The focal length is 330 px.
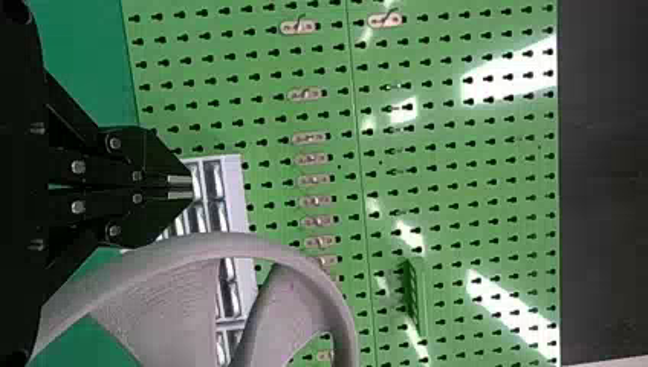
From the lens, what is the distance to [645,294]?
944 mm

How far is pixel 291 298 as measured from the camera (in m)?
0.28

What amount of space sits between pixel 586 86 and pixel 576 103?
48mm

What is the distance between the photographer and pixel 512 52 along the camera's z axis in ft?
2.54

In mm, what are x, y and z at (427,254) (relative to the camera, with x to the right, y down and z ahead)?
(260, 171, 820)

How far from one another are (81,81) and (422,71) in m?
0.69

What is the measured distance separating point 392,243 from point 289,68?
1.588 feet

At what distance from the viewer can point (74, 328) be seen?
51.0cm

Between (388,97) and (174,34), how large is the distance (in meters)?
0.50

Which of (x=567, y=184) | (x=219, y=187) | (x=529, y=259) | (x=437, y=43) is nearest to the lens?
(x=219, y=187)

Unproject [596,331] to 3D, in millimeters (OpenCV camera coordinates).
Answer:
(798, 422, 952)

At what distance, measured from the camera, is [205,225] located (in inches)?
24.78

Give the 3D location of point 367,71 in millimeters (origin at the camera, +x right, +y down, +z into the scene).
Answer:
(104, -266, 761)

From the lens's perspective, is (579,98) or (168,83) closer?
(168,83)

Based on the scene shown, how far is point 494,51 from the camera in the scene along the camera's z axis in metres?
0.77

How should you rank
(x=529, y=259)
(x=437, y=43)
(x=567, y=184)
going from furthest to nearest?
(x=567, y=184) → (x=529, y=259) → (x=437, y=43)

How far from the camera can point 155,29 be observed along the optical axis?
72.9 centimetres

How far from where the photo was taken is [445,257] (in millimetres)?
823

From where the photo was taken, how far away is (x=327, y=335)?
0.84 m

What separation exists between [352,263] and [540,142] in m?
0.55

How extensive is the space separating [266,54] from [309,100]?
0.461 feet

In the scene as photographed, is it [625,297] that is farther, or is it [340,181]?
[625,297]

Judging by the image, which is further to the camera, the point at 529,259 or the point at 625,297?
the point at 625,297
